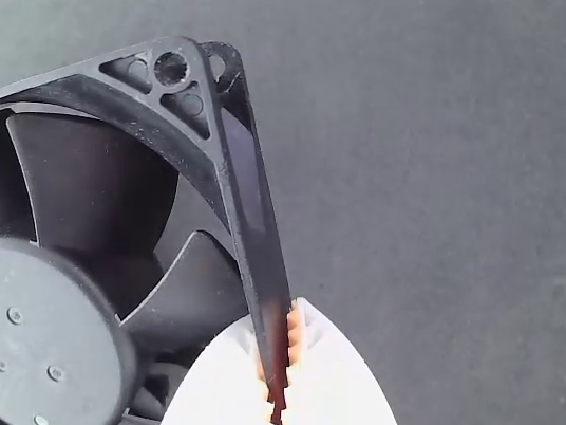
**Question:** does point <459, 410> sit further than 0.2 m away from the lens
Return a boolean.
**Answer:** True

**Question:** From this vantage point, how far off is point <326, 104>?
**Answer:** Its depth is about 0.312 m.

**Question:** Guess how far point <430, 103> is from the lens.
**Answer:** Its depth is about 0.296 m.

**Question:** Check whether the distance from the camera to point <329, 123> is below 0.77 m. Return a boolean.
**Answer:** True

**Question:** What's the z-distance of point <418, 310> from the camera?
**Answer:** It's 0.287 m away.

**Question:** Could you tell me how far apart point <527, 123> and point <430, 103> really are?
**Answer:** Around 0.055 m, point to point.

**Question:** If you measured straight from point <326, 104> to point <459, 410> with a ruler, what would you get?
**Answer:** Close to 0.180 m.

**Question:** I'm wondering how far point <418, 310> is from point <329, 123>.
**Answer:** About 0.110 m apart.

